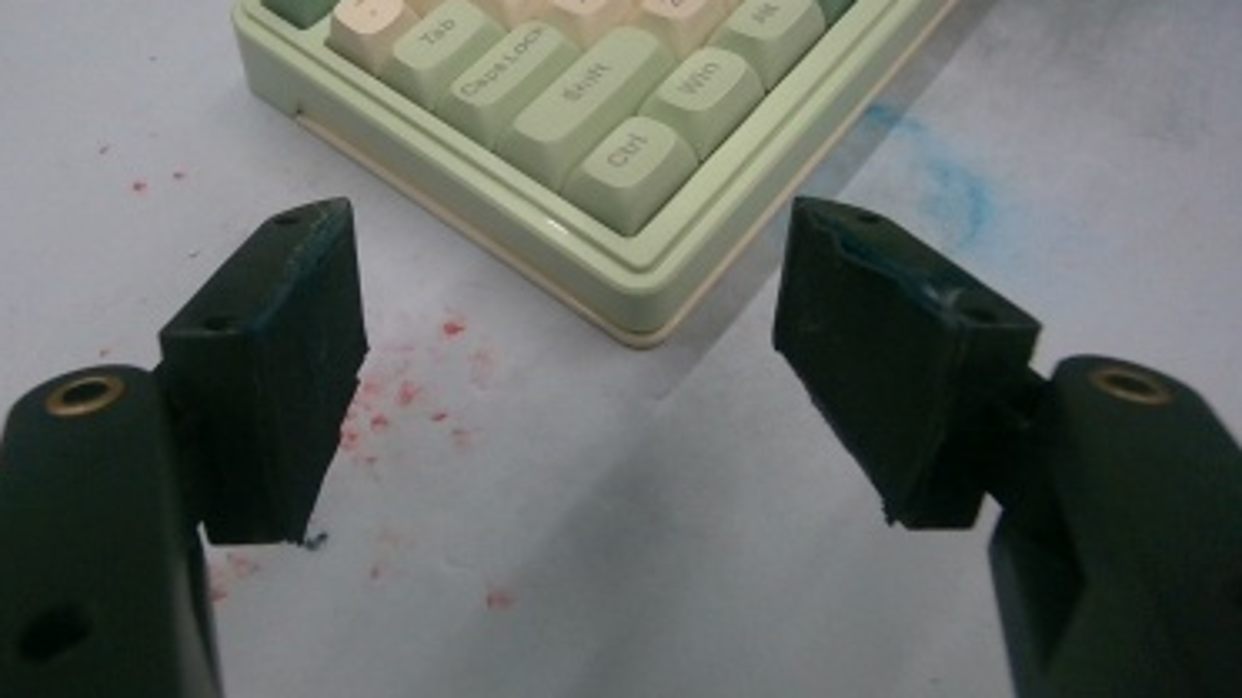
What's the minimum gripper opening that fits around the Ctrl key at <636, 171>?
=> 22 millimeters
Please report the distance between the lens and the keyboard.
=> 154 millimeters
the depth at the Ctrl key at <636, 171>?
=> 138 millimeters
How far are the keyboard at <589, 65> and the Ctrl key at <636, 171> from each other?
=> 31 millimeters
